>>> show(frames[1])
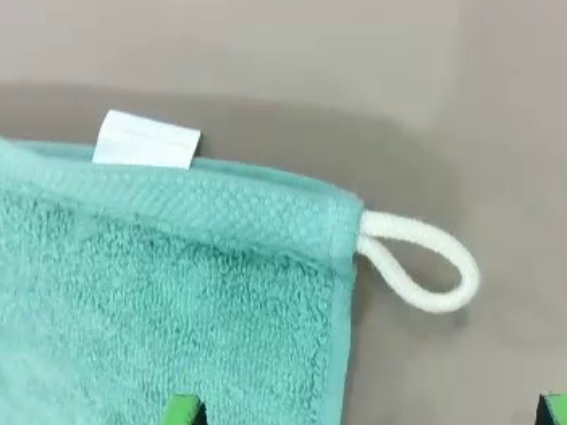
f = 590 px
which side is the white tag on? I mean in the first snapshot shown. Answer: left
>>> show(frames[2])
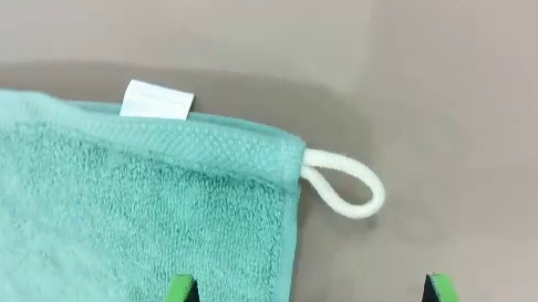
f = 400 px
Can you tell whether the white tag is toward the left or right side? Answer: left
